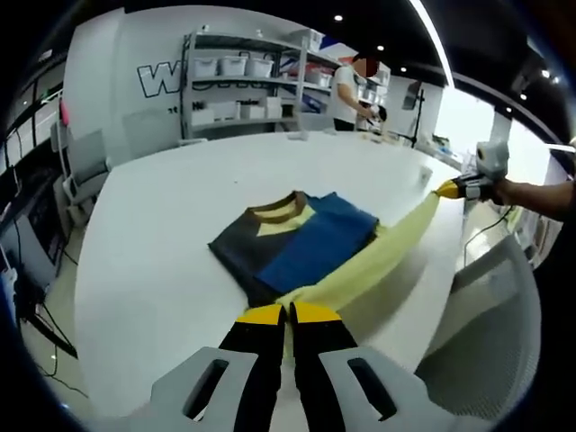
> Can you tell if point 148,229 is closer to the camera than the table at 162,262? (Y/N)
N
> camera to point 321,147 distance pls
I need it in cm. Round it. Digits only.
98
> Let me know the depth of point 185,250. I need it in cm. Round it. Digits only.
30
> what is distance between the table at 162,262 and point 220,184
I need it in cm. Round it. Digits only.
31
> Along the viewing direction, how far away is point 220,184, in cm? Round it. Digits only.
52
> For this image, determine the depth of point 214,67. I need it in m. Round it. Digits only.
1.49
